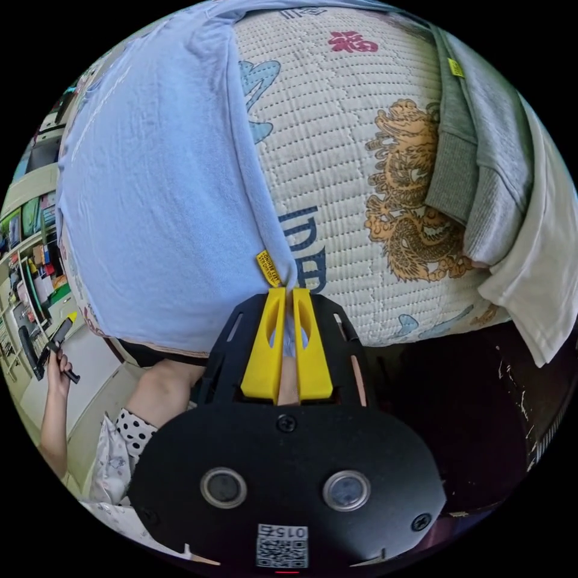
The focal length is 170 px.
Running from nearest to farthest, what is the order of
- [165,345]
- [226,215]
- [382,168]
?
[382,168]
[226,215]
[165,345]

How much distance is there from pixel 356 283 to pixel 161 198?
0.849 feet

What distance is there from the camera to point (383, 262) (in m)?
0.169

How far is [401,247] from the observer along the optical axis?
0.156m

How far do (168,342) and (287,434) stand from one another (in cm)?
35.2

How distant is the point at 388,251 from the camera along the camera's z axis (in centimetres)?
16.2

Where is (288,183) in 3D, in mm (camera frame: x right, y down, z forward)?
(-2, -110, 145)

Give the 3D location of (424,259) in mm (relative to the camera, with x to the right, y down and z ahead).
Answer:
(155, -41, 155)

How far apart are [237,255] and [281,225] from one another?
0.059 meters

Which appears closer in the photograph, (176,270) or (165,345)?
(176,270)

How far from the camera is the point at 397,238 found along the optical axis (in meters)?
0.152

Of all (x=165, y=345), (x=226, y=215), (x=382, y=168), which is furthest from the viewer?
(x=165, y=345)

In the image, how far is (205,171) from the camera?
0.138 meters

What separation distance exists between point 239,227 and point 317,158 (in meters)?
0.106

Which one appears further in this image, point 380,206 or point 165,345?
point 165,345

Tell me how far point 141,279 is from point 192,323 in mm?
118

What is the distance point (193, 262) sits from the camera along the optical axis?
18.7 centimetres

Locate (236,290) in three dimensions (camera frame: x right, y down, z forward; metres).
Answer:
(-0.065, -0.005, 0.201)

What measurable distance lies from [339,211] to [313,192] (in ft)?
0.102

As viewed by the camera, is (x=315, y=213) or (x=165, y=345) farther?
(x=165, y=345)

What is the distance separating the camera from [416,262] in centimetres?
16.0

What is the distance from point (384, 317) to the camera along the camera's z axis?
20.1 cm

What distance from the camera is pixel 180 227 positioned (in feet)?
0.543
